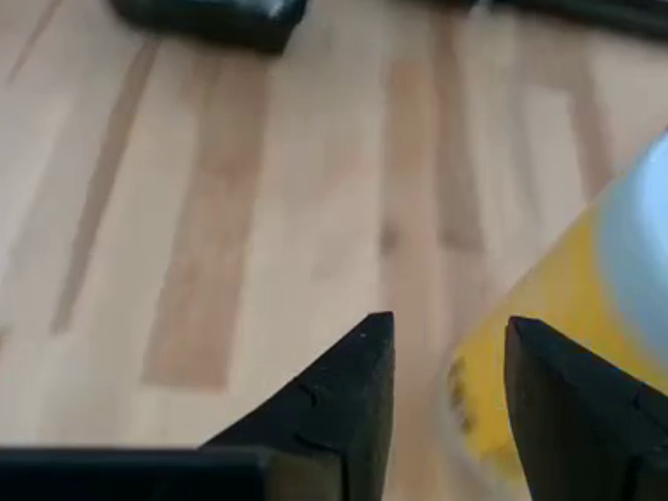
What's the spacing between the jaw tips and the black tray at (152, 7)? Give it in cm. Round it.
41 cm
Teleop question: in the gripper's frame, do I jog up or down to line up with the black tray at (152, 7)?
up
